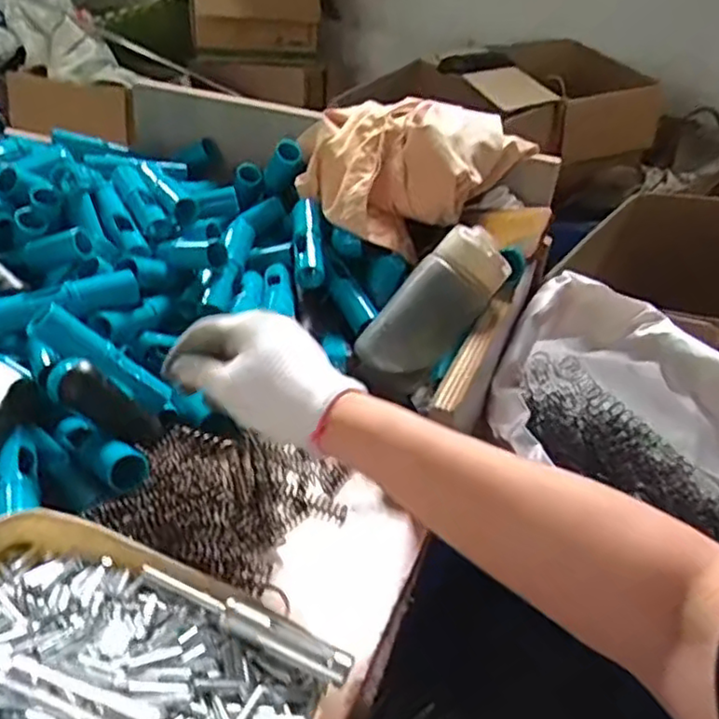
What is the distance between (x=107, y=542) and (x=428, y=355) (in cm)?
36.5

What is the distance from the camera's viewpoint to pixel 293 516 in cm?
54.7

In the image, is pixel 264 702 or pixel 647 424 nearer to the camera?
pixel 264 702

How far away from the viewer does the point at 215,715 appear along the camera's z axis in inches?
13.32

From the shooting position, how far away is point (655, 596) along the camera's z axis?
12.81 inches

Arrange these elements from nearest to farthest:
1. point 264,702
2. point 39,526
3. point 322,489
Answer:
1. point 264,702
2. point 39,526
3. point 322,489

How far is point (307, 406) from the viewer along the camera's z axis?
0.39 m

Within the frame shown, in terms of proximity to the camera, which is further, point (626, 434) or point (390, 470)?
point (626, 434)

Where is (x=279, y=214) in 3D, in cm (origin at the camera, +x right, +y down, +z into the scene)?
(-9.6, -17.4, 81.2)

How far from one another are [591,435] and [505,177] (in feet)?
1.51

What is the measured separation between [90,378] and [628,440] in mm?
834

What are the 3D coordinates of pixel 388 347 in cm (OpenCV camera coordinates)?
(2.8, -1.1, 63.4)

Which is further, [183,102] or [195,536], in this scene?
[183,102]

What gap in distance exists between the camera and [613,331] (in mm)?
902

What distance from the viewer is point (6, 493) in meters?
0.46

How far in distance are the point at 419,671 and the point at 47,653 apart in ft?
1.56

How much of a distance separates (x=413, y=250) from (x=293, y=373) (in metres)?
0.40

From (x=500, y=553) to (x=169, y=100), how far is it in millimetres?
821

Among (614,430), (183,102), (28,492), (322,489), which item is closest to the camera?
(28,492)

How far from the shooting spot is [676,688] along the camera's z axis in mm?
313

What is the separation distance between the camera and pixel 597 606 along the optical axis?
0.34 metres

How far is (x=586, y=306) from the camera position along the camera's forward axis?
0.91 meters

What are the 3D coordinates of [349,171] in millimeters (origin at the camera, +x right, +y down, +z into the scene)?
(-11, -206, 739)
